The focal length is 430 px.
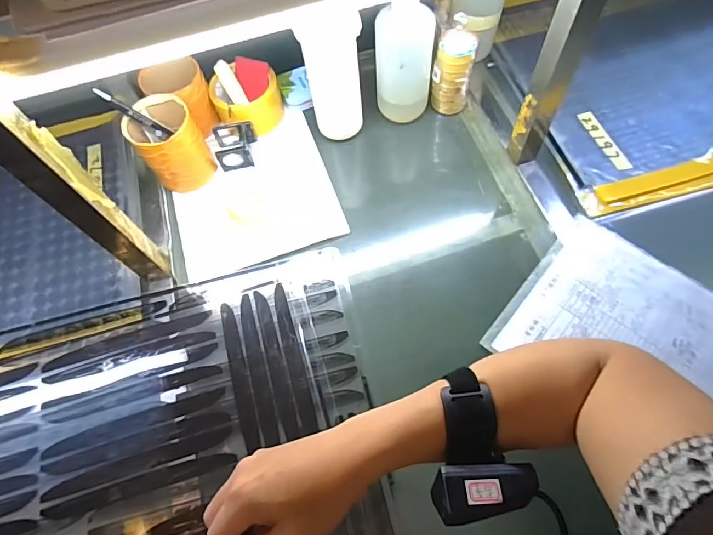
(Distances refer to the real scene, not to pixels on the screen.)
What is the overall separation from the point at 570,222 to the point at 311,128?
376 mm

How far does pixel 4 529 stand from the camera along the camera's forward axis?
430 mm

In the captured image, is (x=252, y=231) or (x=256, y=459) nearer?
(x=256, y=459)

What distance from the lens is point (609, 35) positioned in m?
0.65

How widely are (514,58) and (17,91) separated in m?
0.64

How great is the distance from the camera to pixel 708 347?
1.530 feet

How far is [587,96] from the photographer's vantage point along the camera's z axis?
2.056ft

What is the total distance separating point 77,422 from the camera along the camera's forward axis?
0.47m

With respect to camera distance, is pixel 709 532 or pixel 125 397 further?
pixel 125 397

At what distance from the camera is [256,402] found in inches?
18.53

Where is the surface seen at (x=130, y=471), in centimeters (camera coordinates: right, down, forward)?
(-23.2, 20.9, 44.2)

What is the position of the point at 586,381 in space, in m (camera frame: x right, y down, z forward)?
(0.165, 0.082, 0.310)

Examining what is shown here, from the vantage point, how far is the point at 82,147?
2.095 ft

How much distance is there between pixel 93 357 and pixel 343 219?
339mm

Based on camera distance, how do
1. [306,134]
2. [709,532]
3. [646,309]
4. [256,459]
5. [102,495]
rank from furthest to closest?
[306,134] → [646,309] → [102,495] → [256,459] → [709,532]

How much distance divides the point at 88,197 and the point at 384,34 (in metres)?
0.38

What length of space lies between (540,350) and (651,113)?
1.577 feet

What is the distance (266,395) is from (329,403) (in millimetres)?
70

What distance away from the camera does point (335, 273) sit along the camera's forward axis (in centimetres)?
53.0

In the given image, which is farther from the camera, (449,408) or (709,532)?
(449,408)

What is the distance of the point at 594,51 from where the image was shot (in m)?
0.64

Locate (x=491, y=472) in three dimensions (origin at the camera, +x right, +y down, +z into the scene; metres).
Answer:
(0.093, 0.142, 0.299)

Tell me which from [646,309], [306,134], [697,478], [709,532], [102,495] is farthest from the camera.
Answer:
[306,134]
